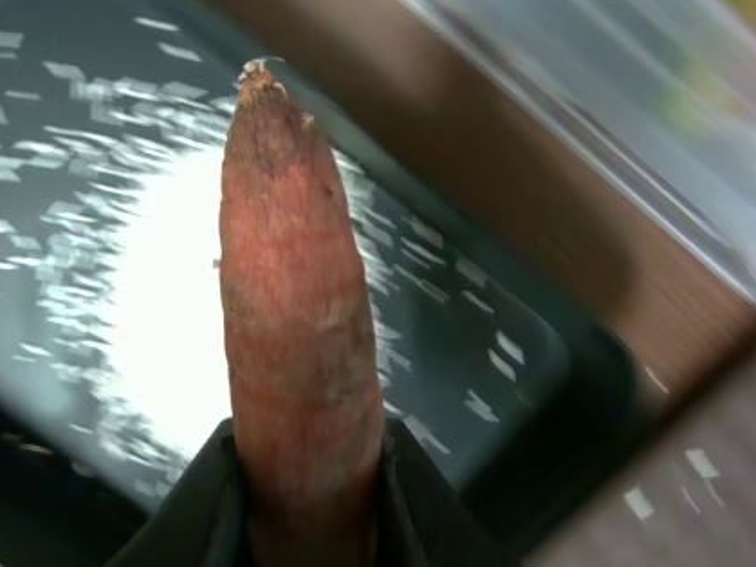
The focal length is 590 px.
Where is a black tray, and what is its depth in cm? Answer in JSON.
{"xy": [4, 371], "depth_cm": 22.4}
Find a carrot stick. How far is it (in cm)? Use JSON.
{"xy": [296, 311], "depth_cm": 7.4}
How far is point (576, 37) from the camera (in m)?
0.196
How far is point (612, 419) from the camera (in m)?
0.185
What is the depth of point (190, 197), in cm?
21.0
